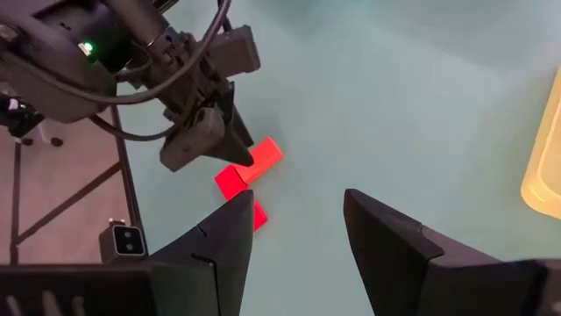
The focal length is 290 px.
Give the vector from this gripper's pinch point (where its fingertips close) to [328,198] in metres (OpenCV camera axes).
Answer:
(0.046, 0.029, 0.219)

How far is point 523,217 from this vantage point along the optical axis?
25.4 centimetres

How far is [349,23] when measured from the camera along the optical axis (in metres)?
0.407

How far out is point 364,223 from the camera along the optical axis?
0.291 feet

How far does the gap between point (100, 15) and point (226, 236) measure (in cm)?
20.2

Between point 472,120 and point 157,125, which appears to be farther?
point 157,125

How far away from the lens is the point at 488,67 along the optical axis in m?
0.312

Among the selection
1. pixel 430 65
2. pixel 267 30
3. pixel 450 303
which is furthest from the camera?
pixel 267 30

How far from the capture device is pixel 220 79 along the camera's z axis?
28.3 cm

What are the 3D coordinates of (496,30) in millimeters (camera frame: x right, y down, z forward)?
(248, -144, 323)

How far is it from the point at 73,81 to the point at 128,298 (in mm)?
194

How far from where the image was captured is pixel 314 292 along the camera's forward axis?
0.972 feet

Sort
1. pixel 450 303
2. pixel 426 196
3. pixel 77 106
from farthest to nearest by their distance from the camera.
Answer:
pixel 426 196, pixel 77 106, pixel 450 303

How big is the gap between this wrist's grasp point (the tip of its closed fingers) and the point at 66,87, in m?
0.171

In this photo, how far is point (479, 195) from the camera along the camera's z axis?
0.273m

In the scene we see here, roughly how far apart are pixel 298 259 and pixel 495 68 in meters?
0.298

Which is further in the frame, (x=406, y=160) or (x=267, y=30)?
(x=267, y=30)

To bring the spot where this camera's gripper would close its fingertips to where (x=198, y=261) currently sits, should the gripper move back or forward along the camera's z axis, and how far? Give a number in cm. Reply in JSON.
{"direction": "back", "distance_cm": 5.1}

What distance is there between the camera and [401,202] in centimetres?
29.7

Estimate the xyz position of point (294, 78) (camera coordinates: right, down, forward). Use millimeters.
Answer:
(23, -111, 409)

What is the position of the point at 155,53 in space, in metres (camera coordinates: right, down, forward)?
(-0.102, -0.085, 0.237)

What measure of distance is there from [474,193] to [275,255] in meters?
0.214

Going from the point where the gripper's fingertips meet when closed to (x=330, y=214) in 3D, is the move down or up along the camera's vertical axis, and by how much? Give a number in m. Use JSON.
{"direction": "down", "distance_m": 0.046}

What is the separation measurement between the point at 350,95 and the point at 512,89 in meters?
0.168

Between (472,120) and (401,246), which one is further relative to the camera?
(472,120)

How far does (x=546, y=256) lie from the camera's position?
0.239 metres

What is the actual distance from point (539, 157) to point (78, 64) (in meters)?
0.338
